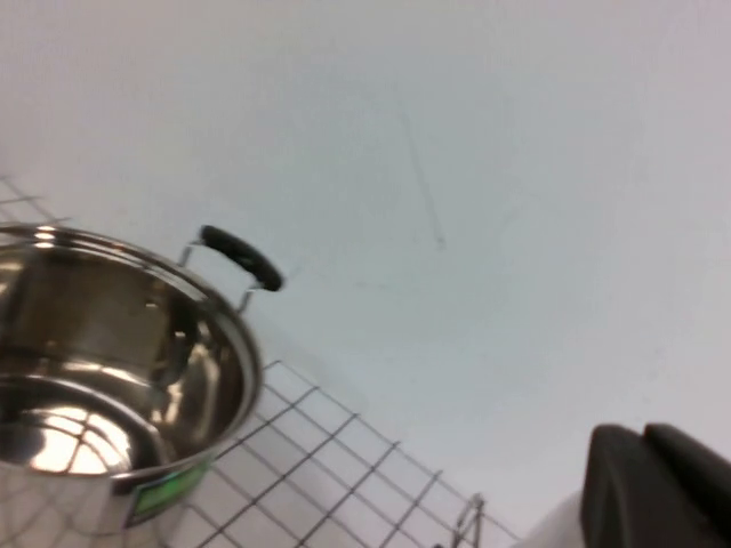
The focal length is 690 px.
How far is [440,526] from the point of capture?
2.013 ft

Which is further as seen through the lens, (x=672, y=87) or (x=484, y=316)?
(x=484, y=316)

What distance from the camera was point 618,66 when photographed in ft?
1.590

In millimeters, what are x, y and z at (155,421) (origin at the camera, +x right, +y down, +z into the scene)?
(-156, 100, 523)

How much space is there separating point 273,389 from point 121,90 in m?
0.315

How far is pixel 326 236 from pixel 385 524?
25.4 cm

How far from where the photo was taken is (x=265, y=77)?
0.585m

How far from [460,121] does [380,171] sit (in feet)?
0.262

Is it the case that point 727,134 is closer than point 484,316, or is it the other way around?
point 727,134

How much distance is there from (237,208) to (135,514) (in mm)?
336

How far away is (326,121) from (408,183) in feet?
0.284

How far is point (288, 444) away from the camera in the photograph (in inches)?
24.52

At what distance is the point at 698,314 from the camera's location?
0.521m

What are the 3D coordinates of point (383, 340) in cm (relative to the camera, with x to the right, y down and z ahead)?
(1.9, 4.8, 64.1)

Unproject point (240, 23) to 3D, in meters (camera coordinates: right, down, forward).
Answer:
(-0.101, -0.219, 0.576)

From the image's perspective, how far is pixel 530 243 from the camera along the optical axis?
553 millimetres

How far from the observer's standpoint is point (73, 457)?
1.612 ft

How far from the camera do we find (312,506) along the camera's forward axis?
571 mm

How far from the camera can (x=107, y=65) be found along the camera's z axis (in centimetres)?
64.2

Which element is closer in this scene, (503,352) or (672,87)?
(672,87)

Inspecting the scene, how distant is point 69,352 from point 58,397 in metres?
0.034
